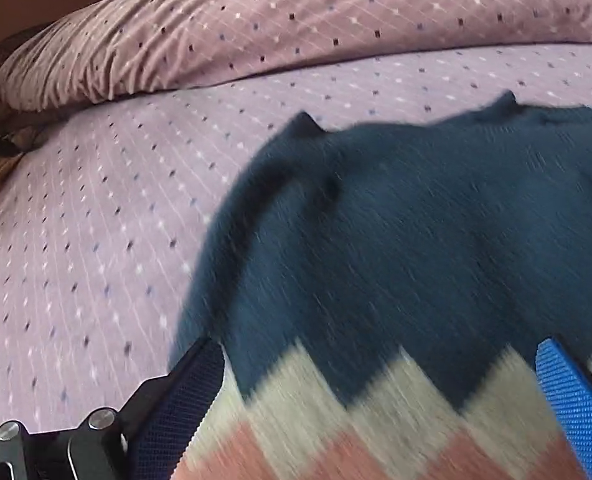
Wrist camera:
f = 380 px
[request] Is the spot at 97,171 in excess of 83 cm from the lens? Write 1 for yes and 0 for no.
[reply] 0
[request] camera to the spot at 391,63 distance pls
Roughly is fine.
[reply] Roughly 43 cm from the viewpoint.
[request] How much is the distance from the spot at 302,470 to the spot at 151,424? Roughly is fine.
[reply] Estimated: 9 cm.
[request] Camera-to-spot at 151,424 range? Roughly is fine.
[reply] That's 8 cm.
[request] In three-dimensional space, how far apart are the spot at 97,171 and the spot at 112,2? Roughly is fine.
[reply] About 38 cm, straight-line.
